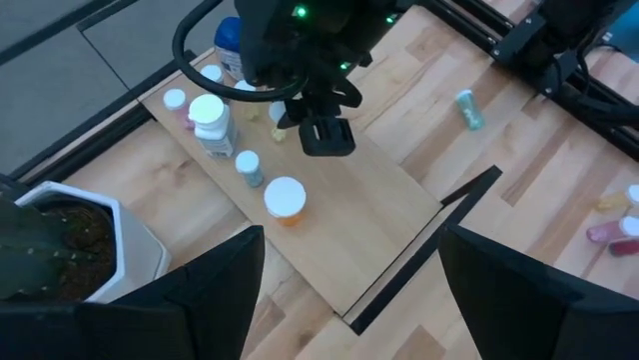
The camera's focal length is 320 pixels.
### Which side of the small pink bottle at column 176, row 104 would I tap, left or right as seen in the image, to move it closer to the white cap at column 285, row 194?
Left

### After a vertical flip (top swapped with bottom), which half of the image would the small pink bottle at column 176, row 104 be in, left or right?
Left

